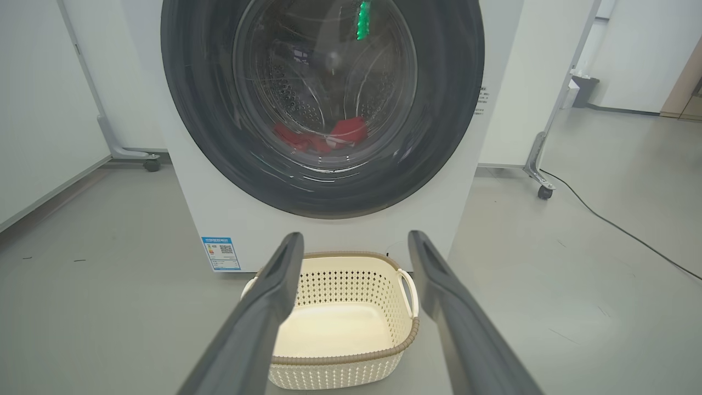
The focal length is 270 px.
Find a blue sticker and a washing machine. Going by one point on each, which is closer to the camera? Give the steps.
Blue sticker: at (218, 244), depth ≈ 57.3 cm
Washing machine: at (325, 96), depth ≈ 50.4 cm
Comparison: 50.4 < 57.3
Closer: washing machine
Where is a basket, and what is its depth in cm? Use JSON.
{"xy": [347, 332], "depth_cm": 53.5}
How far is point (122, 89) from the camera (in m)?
0.93
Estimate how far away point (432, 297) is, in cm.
8.9
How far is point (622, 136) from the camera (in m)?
1.82
